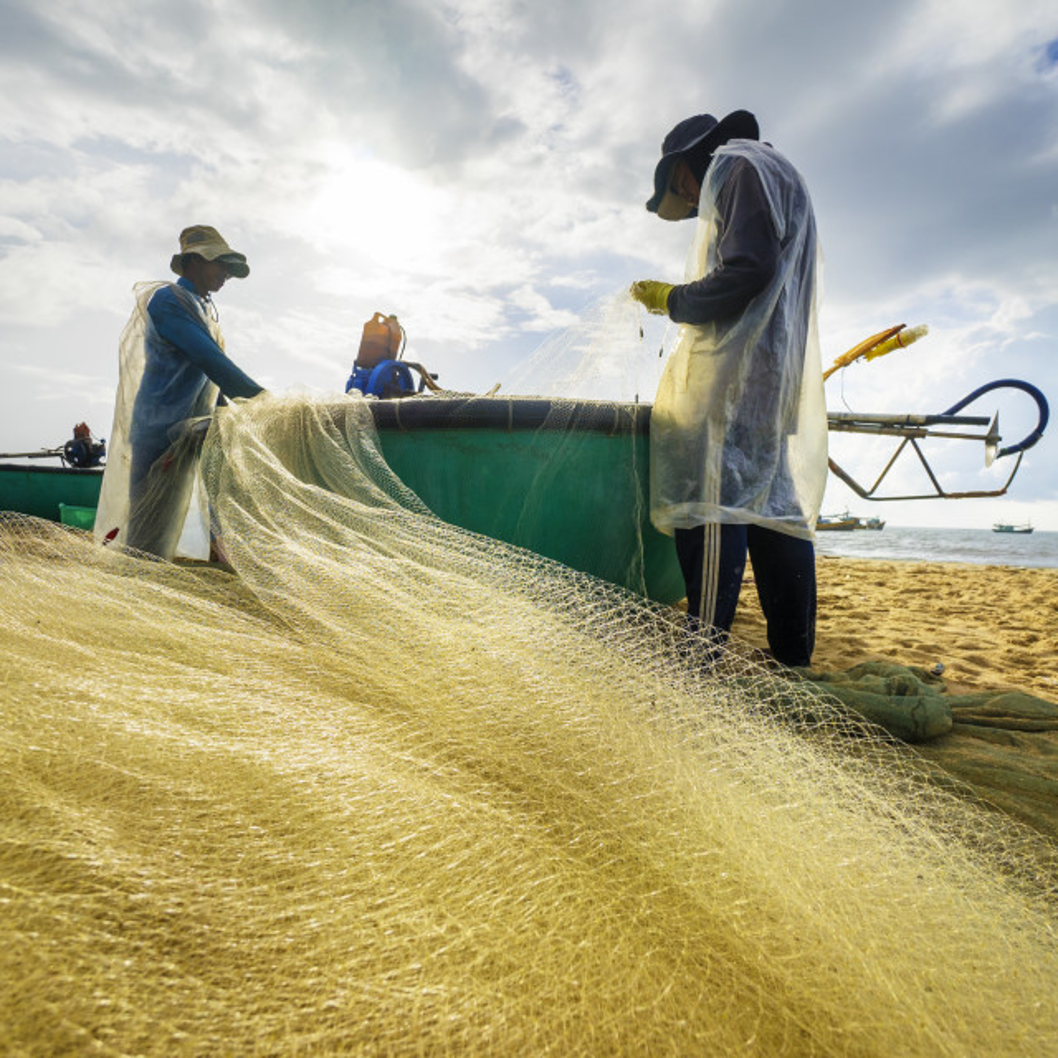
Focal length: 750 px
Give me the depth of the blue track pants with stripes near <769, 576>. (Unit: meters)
2.00 m
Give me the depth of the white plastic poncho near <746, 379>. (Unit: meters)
1.92 m
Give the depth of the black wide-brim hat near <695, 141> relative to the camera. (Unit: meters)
2.09 m
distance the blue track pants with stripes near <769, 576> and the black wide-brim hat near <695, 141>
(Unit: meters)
1.23 m
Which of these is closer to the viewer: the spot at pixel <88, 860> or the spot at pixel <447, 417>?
The spot at pixel <88, 860>
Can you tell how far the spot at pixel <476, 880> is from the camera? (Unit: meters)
0.74 m
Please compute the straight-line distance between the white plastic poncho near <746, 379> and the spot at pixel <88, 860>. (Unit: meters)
1.70 m
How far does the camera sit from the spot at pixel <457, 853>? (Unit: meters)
0.76 m
